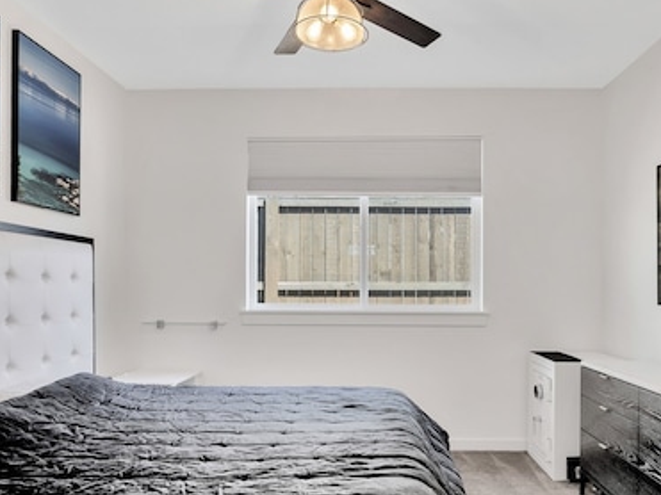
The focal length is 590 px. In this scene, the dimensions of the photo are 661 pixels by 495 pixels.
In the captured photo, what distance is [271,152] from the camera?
422cm

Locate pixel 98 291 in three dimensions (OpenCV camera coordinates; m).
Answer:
(-1.45, 0.28, 3.78)

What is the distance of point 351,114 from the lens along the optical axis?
13.6ft

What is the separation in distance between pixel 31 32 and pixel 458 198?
9.08 ft

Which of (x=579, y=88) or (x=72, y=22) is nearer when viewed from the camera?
(x=72, y=22)

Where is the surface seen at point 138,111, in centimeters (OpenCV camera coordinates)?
(-134, -95, 428)

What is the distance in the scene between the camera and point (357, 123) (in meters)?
4.14

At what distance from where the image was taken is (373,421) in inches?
85.4

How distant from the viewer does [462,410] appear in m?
3.99

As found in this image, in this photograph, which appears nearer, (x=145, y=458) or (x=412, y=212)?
(x=145, y=458)

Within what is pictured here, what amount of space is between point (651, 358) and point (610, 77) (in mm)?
1867

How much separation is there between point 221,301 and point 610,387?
2.55 metres

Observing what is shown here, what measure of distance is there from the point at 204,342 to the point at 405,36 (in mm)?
2551

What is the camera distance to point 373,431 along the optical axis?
2001 millimetres

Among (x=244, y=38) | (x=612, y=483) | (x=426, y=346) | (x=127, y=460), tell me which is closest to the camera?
(x=127, y=460)

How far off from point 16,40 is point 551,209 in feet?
10.9

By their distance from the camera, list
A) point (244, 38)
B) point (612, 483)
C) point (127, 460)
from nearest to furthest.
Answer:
point (127, 460), point (612, 483), point (244, 38)

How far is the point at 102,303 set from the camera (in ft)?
12.5

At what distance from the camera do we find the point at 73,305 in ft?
10.7

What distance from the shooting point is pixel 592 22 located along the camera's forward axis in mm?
3057

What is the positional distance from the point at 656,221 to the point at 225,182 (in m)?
2.78

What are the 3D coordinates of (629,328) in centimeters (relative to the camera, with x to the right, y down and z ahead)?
(187, 51, 351)

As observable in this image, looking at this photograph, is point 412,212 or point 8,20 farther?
point 412,212
